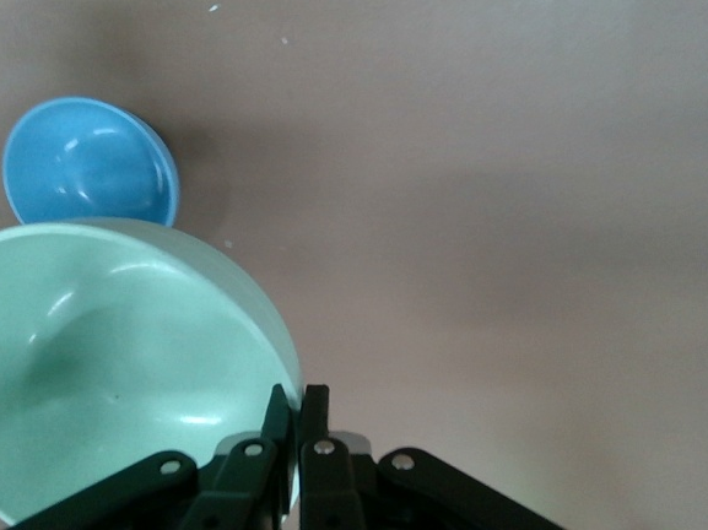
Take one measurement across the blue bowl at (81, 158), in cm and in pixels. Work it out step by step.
Physical size ~ 11.6 cm
Edges: (3, 158), (173, 163)
Apparent size = sqrt((173 - 3)**2 + (163 - 158)**2) = 170 px
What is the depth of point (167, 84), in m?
0.381
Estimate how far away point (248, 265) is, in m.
0.431
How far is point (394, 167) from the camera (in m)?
0.392
